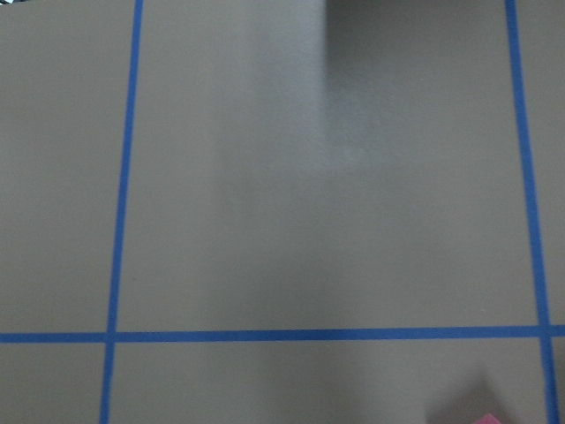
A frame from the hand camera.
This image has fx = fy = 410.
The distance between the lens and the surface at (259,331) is 39.0 cm.
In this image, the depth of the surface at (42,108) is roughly 46.9 cm.
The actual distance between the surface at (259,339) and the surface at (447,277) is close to 18.5 cm.
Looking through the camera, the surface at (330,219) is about 40.0 cm away.
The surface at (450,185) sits 39.0 cm from the camera.
